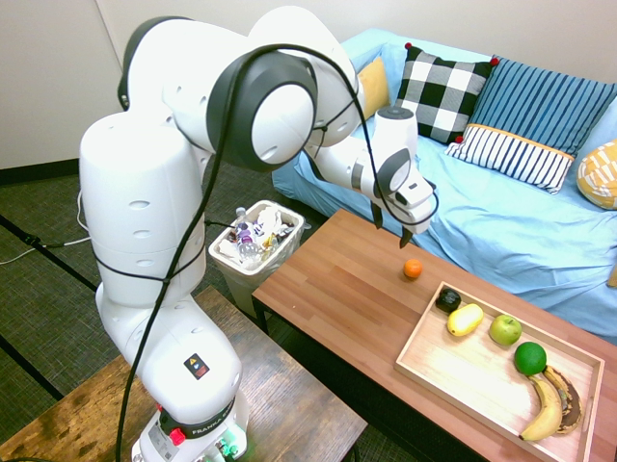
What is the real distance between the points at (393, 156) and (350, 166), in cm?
8.0
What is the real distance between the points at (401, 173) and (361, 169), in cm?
7.9
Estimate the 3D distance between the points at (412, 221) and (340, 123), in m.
0.390
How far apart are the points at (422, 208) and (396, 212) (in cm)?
7.6
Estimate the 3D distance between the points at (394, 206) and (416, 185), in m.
0.082
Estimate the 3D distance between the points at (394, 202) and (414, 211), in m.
0.072
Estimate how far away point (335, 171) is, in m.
0.732
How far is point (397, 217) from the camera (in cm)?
86.7
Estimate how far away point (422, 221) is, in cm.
81.0
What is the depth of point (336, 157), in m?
0.724
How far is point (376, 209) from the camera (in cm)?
95.3
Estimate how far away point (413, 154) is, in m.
0.753
